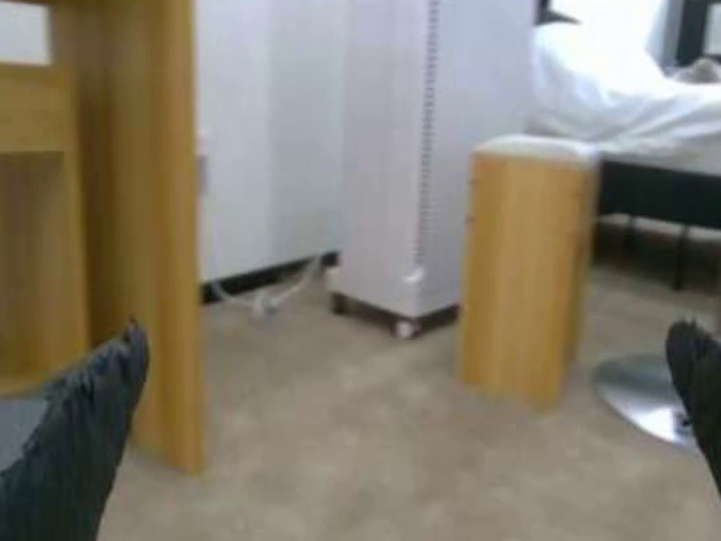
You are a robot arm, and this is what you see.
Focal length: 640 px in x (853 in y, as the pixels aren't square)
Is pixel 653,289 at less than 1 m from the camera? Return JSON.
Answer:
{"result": false}
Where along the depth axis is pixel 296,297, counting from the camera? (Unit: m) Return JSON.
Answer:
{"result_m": 1.95}
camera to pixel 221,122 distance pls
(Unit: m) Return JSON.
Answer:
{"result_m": 1.83}
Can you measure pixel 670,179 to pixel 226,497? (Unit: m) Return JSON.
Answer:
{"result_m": 1.96}
